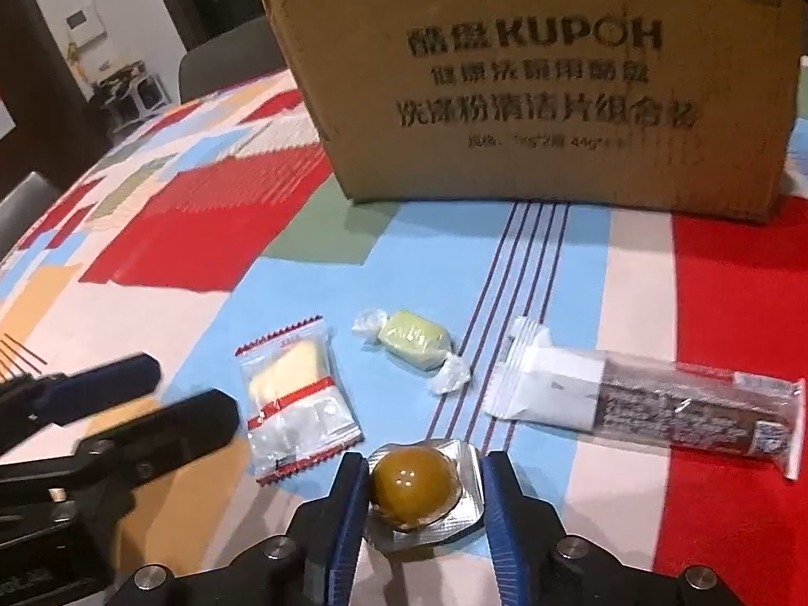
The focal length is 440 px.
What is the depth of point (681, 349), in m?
0.14
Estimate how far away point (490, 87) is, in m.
0.16
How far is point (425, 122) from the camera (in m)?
0.19
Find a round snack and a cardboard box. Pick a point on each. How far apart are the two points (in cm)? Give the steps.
Round snack: pixel (415, 480), depth ~ 11.8 cm
Cardboard box: pixel (546, 41), depth ~ 13.7 cm
Difference in the image plane ~ 16.2 cm
Depth difference = 13.7 - 11.8 = 1.9 cm
Distance = sqrt(difference in the image plane**2 + depth difference**2) = sqrt(16.2**2 + 1.9**2) = 16.3 cm
